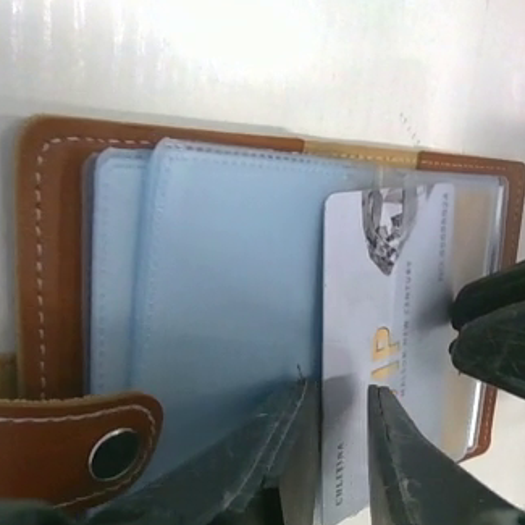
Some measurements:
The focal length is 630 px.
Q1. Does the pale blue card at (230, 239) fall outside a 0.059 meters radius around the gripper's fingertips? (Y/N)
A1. N

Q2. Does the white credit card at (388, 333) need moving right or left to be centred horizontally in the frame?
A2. left

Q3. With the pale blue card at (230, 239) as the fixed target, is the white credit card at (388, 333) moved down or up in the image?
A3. up

